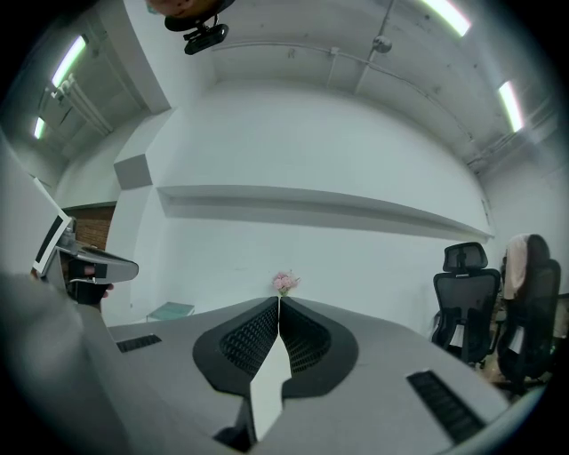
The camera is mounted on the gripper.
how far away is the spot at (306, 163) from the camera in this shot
Approximately 695 millimeters.
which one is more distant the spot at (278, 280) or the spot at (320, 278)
The spot at (320, 278).
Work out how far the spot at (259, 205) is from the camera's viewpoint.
Approximately 783 millimeters.
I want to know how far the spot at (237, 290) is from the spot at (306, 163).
Approximately 787 millimeters.
